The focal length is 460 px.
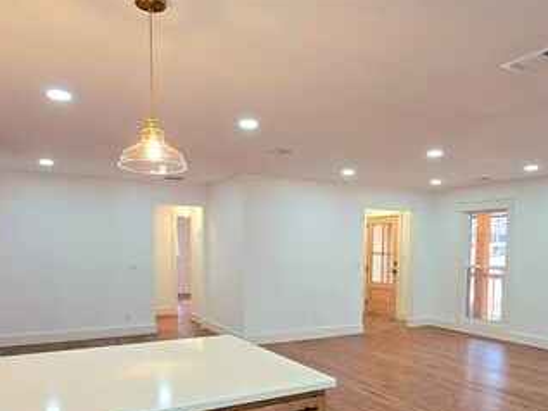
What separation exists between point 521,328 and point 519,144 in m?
3.28

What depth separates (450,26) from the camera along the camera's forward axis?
2160mm

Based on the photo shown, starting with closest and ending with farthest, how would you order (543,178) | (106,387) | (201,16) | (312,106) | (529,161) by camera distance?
(106,387)
(201,16)
(312,106)
(529,161)
(543,178)

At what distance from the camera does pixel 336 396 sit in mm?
3972

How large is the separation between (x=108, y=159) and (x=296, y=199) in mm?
2587

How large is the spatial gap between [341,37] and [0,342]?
5.99 m

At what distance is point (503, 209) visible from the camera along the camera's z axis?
6.84 metres

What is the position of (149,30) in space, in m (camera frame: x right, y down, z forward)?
(-0.57, -0.79, 2.29)

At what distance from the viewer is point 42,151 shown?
5034 millimetres

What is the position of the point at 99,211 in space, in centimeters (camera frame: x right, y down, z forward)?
(-252, 14, 679)

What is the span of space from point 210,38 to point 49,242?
5155mm

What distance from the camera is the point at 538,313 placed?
20.0ft

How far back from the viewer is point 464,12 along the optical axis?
2043 mm

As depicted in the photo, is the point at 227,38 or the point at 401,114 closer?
the point at 227,38

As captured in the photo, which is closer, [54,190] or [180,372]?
[180,372]

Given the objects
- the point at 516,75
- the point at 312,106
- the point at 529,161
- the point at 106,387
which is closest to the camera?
the point at 106,387

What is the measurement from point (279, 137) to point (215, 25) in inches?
82.0

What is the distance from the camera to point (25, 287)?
246 inches

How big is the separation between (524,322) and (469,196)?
2139 millimetres

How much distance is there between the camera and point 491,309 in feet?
22.9

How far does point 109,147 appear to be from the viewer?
15.8 ft

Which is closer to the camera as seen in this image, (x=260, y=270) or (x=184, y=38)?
(x=184, y=38)

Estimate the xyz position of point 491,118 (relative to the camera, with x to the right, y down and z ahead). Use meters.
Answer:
(1.66, -0.63, 3.56)
